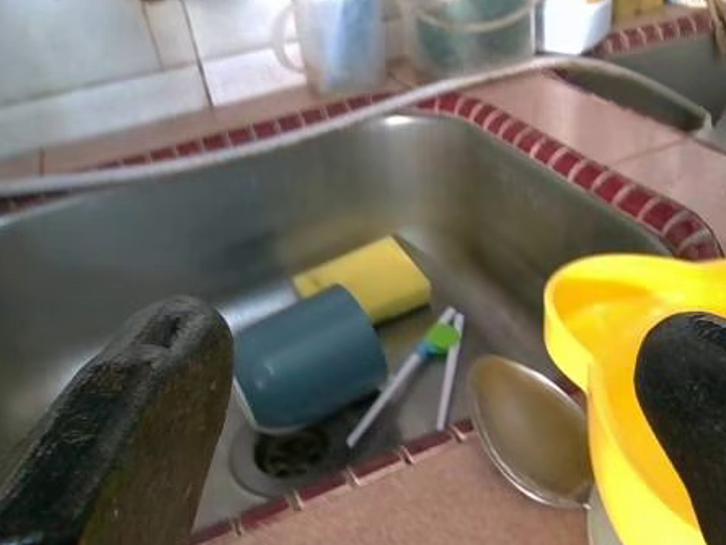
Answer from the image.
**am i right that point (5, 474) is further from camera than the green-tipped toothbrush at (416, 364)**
No.

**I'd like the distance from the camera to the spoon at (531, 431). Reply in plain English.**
Depth: 20.7 cm.

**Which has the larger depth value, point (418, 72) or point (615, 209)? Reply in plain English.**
Point (418, 72) lies farther out.

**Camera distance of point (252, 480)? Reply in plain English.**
Maybe 42.0 cm.

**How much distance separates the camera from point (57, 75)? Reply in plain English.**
Close to 49.1 cm.

